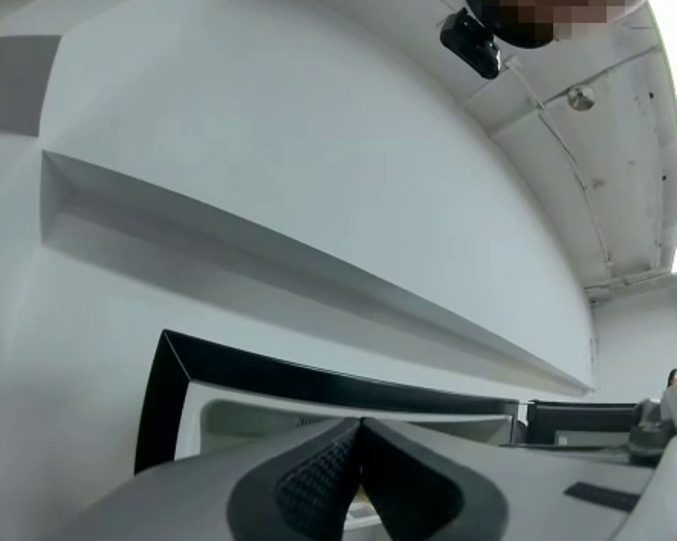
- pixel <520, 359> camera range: 103 cm
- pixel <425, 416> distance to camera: 16 cm
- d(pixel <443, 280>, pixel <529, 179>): 191 cm
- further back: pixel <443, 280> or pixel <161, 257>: pixel <443, 280>
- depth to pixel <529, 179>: 166 cm
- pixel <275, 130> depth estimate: 53 cm
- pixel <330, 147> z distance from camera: 59 cm
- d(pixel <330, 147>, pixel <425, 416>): 63 cm
